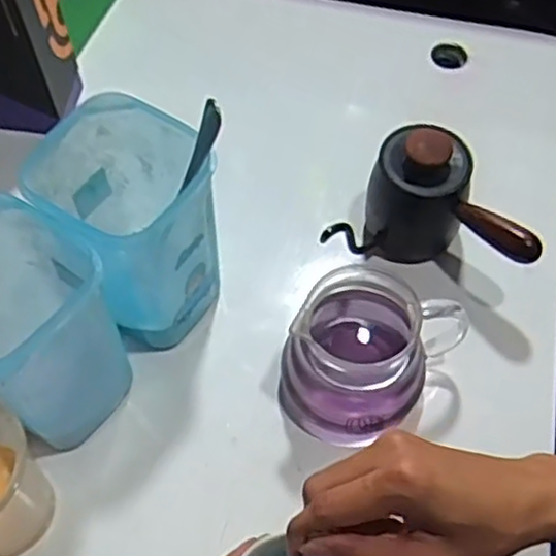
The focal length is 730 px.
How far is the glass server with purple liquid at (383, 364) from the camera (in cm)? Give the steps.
Opposite edges: (406, 286), (306, 434)
Actual span ≈ 12.5 cm
Span in pixels = √((406 - 306)² + (434 - 286)²) = 179 px
Depth = focal length × actual span / span in pixels = 730 × 12.5 / 179 = 51.0 cm
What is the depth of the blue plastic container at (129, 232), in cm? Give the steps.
Opposite edges: (71, 113), (212, 308)
Actual span ≈ 16.7 cm
Span in pixels = √((212 - 71)² + (308 - 113)²) = 241 px
Depth = focal length × actual span / span in pixels = 730 × 16.7 / 241 = 50.6 cm
